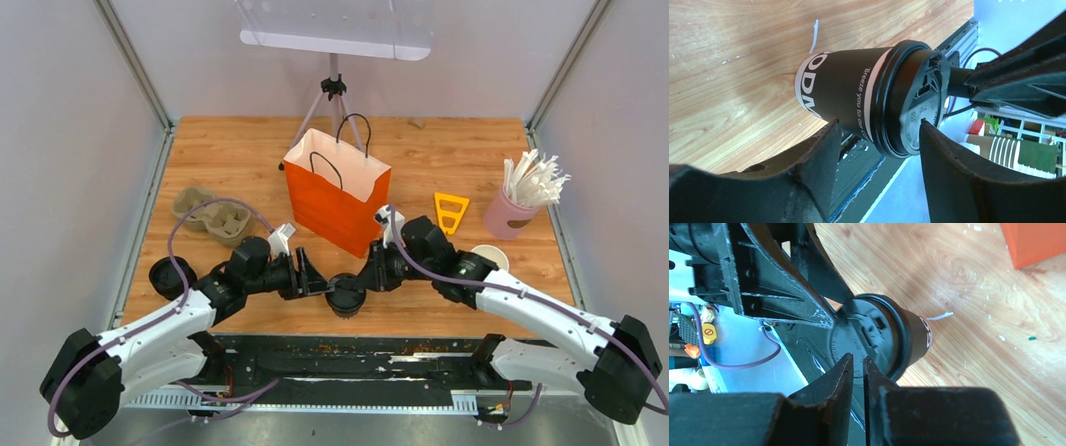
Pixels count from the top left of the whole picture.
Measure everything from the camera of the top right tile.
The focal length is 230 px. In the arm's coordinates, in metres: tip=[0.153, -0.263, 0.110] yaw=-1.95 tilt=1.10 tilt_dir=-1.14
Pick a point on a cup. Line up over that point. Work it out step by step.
Cup: at (849, 95)
Going straight down, the gripper lands at: (879, 124)
Gap right in the image ≈ -0.004 m
Gap up in the image ≈ 0.017 m
Image right, in the arm's axes = (cos(yaw), sin(yaw)) = (cos(-1.95), sin(-1.95)) = (-0.370, -0.929)
Image up, in the arm's axes = (-sin(yaw), cos(yaw)) = (0.929, -0.370)
Move = gap right × image right + gap up × image up = -0.004 × (-0.370, -0.929) + 0.017 × (0.929, -0.370) = (0.017, -0.003) m
New position = tip + move = (0.153, -0.263) + (0.017, -0.003) = (0.170, -0.266) m
Distance to move = √(0.017² + (-0.003)²) = 0.017 m
Lined up before moving (within 0.02 m)? 0.017 < 0.02, so yes
